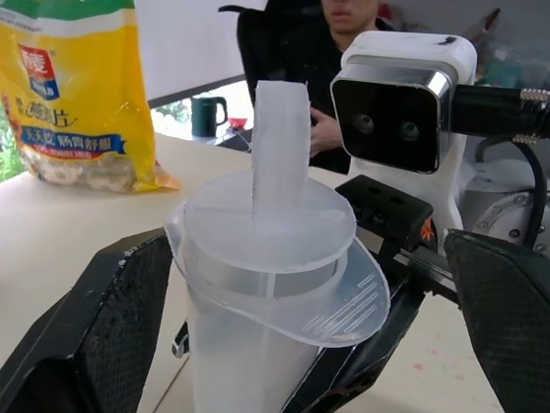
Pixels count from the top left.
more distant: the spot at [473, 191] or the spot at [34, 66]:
the spot at [34, 66]
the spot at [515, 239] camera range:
204 mm
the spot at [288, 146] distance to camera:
85 mm
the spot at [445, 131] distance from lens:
137 mm
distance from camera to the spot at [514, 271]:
73 mm
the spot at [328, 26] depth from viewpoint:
965 mm
